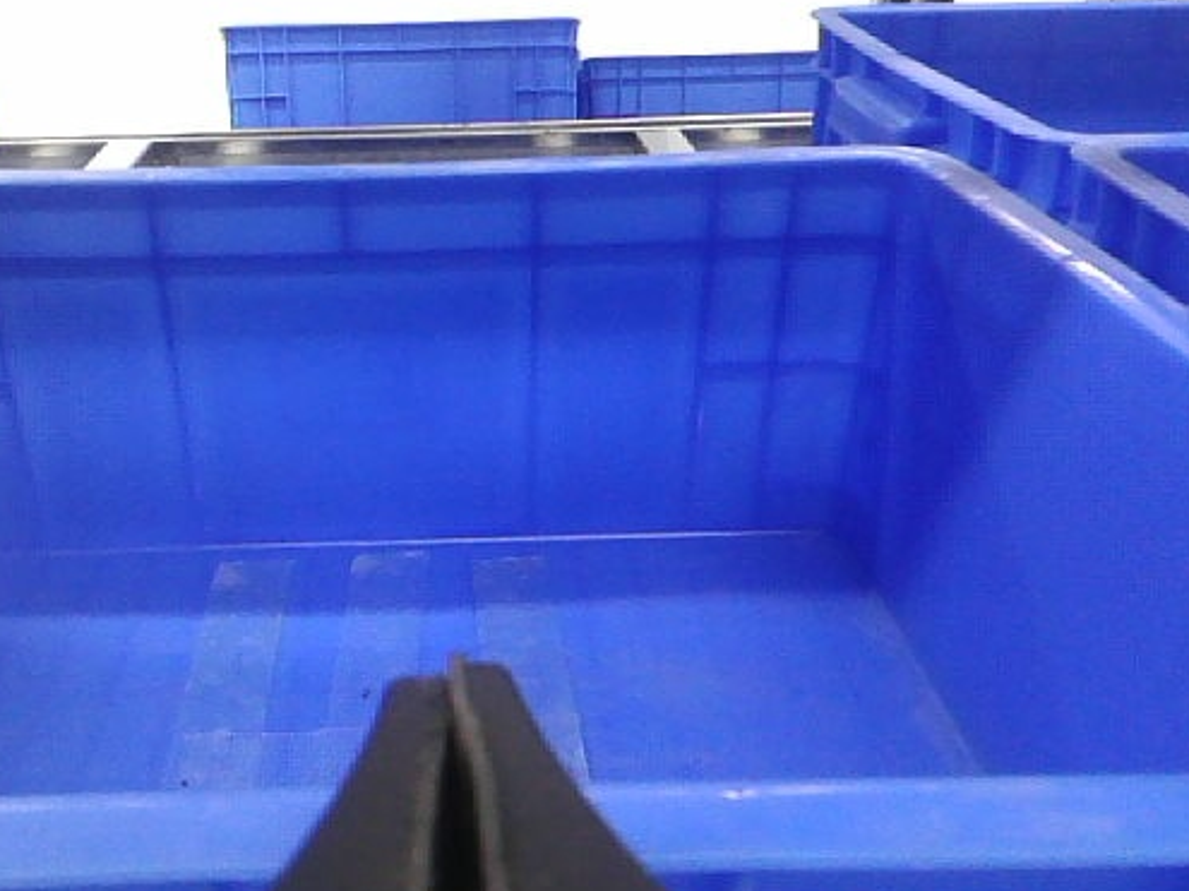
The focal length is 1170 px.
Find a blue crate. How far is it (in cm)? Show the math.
Location: (491, 68)
Endpoints: (230, 77), (578, 69)
Size in pixels = √((578 − 230)² + (77 − 69)²) = 348 px
True size ≈ 36.6 cm
Distance = focal length × true size / size in pixels = 1170 × 36.6 / 348 = 123.1 cm
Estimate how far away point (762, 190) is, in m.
0.410
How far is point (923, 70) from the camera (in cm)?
53.2
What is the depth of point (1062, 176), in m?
0.414
